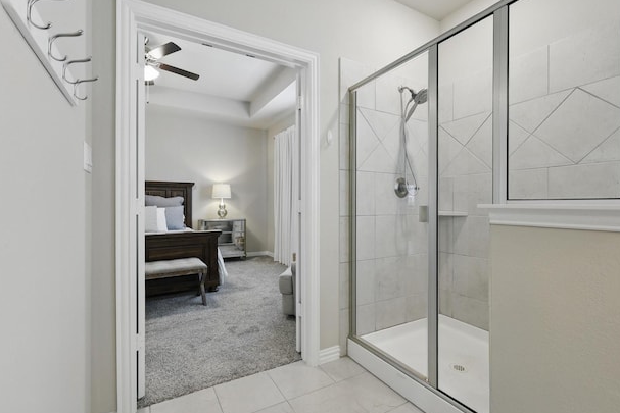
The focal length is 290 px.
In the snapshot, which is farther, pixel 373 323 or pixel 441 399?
pixel 373 323

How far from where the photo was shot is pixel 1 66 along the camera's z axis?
0.51 m

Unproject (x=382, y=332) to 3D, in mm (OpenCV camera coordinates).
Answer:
(547, 961, 2234)

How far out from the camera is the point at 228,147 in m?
6.00

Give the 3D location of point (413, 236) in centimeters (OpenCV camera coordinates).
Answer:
(74, 21, 212)

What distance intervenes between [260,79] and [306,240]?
3290 millimetres

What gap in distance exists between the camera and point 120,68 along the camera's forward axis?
148 cm

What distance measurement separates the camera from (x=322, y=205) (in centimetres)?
212

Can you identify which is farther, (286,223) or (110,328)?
(286,223)

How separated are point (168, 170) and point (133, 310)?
443 cm

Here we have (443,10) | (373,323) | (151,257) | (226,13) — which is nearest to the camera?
(226,13)

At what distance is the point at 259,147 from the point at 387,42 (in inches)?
170

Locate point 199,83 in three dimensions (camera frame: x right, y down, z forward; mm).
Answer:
(-1754, -1958, 4591)

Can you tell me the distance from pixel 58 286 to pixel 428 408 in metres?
1.78

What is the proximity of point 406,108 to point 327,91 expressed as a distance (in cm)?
60

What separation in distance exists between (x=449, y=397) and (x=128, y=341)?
1683mm

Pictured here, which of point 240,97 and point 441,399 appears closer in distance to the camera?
point 441,399

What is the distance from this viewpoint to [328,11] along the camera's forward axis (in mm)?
2117

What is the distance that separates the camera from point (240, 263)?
5.50 metres

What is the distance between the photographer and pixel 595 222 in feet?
2.60

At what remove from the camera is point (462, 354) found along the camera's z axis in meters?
2.10

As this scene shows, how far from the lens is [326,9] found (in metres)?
2.11

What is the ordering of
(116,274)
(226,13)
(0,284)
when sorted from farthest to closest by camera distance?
(226,13) > (116,274) > (0,284)
